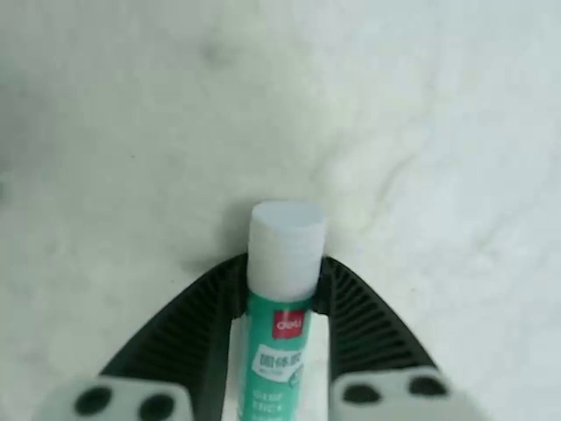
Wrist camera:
Input: Estimate, in the real 3D scene, the distance from the glue stick near 283,263 to point 266,398.
Output: 5 cm
Input: Estimate, in the real 3D scene, the distance from point 78,99 to point 343,227.
Output: 9 cm
Input: Estimate, in the real 3D scene, the distance from point 74,168 to point 451,326.
Output: 14 cm
Input: Estimate, in the real 3D scene, the distance from point 286,236 to point 495,54.
Output: 8 cm
Input: For this photo, is point 266,398 or point 451,326 closer to the camera?
Output: point 266,398
Input: How far does point 495,54 lie from the point of view of this shot?
Output: 11 cm
Input: Guess how far point 343,227 is from the lens.
Output: 13 cm
